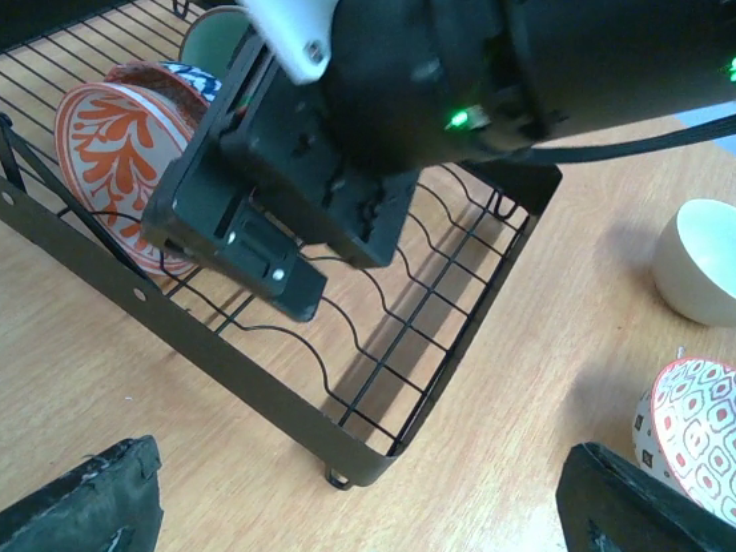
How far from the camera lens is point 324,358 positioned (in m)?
0.33

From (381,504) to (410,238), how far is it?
0.659ft

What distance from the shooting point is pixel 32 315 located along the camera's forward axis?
0.30 metres

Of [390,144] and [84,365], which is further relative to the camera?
[84,365]

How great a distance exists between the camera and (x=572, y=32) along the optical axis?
10.7 centimetres

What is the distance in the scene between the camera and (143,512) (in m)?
0.09

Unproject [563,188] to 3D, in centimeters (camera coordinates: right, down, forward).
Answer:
(19.0, -8.5, 51.2)

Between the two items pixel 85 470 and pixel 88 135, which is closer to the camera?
pixel 85 470

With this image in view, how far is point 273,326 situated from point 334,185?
0.651ft

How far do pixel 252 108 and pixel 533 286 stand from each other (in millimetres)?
338

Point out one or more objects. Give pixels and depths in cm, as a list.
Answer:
- Dish Rack (135,294): 27.2 cm

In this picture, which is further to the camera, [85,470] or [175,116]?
[175,116]

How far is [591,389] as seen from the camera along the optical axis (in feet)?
1.25

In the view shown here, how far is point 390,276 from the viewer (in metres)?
0.39

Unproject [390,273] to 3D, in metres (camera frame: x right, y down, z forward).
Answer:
(0.017, -0.002, 0.389)

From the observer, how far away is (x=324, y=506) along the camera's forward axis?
28.5 cm

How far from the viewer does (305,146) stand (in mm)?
144

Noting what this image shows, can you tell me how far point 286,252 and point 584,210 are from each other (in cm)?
41.2
